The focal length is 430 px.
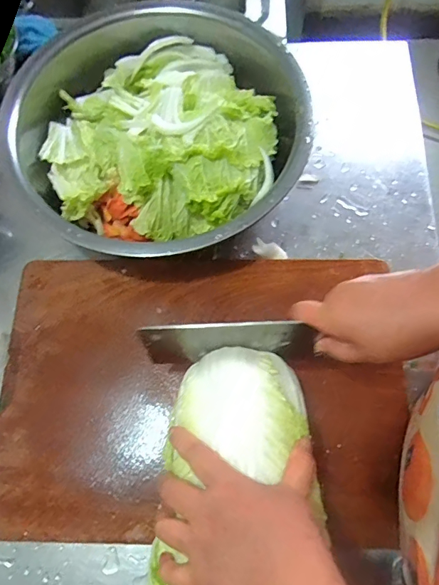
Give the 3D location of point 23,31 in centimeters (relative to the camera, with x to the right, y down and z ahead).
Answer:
(-31.6, -42.0, 68.7)

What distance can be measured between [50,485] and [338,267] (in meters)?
0.423

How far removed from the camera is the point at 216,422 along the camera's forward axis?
367 millimetres

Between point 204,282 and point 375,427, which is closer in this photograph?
point 375,427

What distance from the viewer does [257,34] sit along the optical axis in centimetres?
55.8

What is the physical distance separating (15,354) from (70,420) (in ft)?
0.347

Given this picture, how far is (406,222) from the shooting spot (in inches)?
23.46

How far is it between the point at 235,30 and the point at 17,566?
2.284ft

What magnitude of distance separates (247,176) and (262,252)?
4.16 inches

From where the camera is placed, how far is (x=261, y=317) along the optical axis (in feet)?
1.746

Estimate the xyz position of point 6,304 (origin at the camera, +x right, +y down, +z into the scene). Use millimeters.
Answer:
(-277, 16, 552)

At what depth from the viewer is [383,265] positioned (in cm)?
54.0

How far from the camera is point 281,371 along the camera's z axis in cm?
39.9

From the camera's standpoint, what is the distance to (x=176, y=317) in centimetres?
52.9

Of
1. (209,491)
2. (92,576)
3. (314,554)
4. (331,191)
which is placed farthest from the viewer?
(331,191)

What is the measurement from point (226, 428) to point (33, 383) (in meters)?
0.263

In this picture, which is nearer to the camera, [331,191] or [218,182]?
[218,182]

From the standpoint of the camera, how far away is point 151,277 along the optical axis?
0.550 metres

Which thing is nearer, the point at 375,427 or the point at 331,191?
the point at 375,427

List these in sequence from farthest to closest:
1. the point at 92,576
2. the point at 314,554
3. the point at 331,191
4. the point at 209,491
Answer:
the point at 331,191
the point at 92,576
the point at 209,491
the point at 314,554

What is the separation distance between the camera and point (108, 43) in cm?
63.1

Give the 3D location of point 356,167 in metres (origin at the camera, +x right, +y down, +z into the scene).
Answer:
(0.200, -0.182, 0.622)

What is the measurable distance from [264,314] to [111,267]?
0.205 meters
